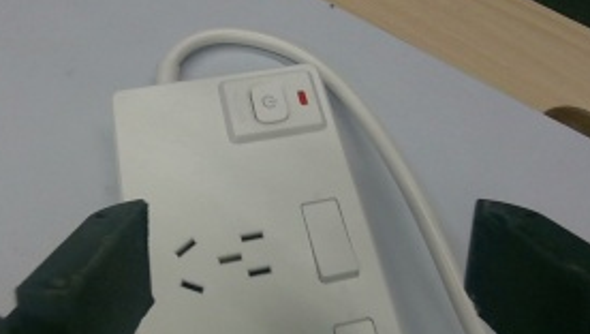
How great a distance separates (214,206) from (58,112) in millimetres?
94

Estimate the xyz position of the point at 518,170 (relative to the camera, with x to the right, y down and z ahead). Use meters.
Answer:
(0.099, 0.002, 0.214)

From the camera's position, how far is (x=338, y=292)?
0.506 feet

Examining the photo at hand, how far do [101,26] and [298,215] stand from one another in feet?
0.464

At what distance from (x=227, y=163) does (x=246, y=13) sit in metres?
0.101

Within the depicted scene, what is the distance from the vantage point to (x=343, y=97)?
207 millimetres

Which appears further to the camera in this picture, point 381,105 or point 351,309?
point 381,105

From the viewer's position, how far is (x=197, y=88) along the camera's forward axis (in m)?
0.185

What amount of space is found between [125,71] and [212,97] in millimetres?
59

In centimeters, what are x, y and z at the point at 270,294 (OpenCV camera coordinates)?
(-0.8, 4.2, 15.1)

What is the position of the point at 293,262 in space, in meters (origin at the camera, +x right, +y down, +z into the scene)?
(-0.001, 0.033, 0.157)

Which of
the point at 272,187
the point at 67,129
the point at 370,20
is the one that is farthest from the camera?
the point at 370,20

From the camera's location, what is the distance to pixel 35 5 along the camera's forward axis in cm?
22.7

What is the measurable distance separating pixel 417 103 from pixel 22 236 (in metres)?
0.181

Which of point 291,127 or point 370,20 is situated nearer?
point 291,127

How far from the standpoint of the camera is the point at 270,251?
0.518 feet

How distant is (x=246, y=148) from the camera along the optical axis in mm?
175

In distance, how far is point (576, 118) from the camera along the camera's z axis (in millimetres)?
266

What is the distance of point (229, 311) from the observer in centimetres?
14.8

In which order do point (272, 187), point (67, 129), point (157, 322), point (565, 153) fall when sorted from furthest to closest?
point (565, 153), point (67, 129), point (272, 187), point (157, 322)

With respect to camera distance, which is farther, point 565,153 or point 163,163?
point 565,153

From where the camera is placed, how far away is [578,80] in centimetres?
27.1
